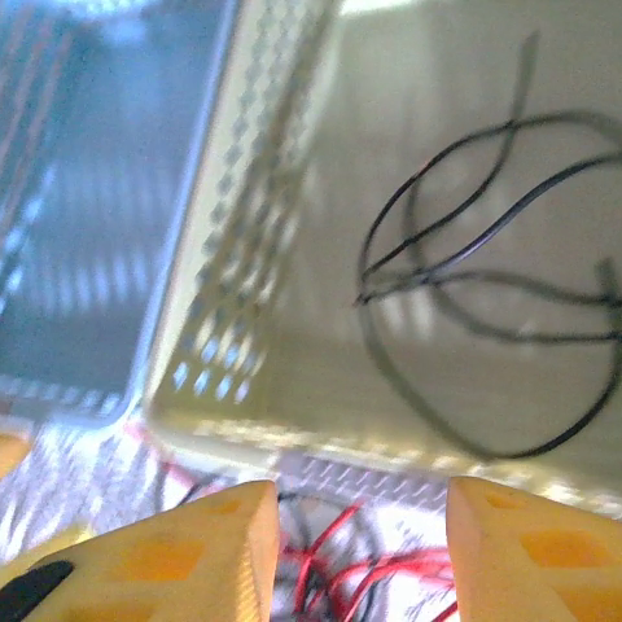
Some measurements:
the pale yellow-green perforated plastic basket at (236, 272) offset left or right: Left: 57 mm
